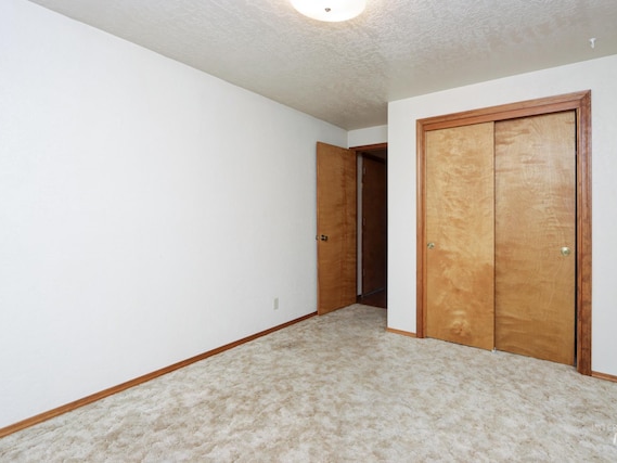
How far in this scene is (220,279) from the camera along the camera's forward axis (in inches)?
124

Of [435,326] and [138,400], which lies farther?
[435,326]

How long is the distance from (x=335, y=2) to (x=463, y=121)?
1948mm

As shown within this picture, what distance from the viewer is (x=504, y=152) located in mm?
3048

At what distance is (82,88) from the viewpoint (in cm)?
225

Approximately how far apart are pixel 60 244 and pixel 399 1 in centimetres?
244

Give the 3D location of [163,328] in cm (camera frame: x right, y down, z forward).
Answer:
(-111, 74, 270)

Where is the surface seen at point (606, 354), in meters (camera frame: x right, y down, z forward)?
(2.25, 0.92, 2.50)

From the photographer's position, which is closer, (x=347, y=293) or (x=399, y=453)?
(x=399, y=453)

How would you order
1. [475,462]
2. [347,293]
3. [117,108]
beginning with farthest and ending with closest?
[347,293] → [117,108] → [475,462]

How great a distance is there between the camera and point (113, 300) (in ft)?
7.92

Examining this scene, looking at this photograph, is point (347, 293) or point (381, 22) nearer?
point (381, 22)

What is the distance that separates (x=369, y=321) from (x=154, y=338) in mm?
2330

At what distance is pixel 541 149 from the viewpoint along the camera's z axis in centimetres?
286

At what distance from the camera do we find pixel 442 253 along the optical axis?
11.0ft

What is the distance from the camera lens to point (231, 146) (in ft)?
10.6

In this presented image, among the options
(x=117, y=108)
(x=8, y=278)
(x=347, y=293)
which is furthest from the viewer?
(x=347, y=293)

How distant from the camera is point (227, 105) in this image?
3.17 metres

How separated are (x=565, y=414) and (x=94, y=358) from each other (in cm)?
301

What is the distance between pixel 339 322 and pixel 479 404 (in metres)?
1.95

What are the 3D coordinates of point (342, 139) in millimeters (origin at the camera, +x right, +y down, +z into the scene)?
(472, -1277, 4753)

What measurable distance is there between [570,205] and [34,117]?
151 inches

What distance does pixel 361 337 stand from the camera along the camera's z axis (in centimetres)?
347
